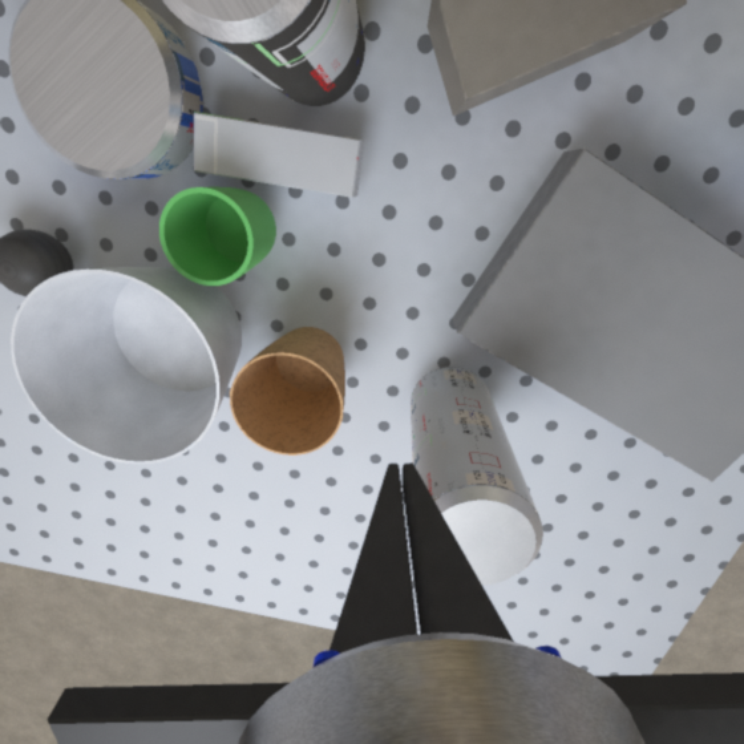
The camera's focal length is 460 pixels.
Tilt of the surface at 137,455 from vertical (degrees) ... 9
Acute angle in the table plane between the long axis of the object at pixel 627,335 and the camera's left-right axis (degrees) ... 30
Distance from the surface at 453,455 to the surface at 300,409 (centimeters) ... 12.1
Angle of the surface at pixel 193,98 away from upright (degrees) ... 0
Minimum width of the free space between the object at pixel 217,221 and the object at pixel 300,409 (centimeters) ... 3.9
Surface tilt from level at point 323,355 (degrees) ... 85
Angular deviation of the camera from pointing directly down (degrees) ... 23
